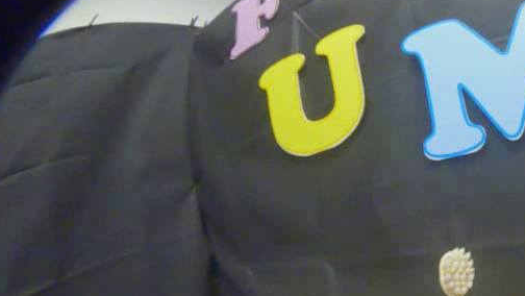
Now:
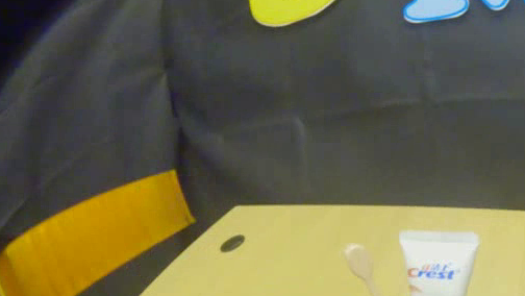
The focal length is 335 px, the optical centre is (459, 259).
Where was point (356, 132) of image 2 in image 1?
[387, 278]
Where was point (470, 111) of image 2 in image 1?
[499, 255]
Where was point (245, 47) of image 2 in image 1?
[270, 173]
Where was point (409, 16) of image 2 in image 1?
[429, 152]
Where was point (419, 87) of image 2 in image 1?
[446, 232]
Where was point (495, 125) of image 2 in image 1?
out of view
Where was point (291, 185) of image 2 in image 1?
out of view
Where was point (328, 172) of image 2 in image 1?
out of view
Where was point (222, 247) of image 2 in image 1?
out of view
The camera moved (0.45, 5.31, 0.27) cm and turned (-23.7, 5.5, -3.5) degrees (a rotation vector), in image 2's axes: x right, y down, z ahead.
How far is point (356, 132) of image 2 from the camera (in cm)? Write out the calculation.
Same point in image 1: (387, 278)
Lens distortion: too large to triangulate
Depth by eye ≈ 61.6 cm
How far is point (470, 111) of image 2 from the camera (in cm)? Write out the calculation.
Same point in image 1: (499, 255)
Lens distortion: too large to triangulate
Depth by eye ≈ 52.9 cm
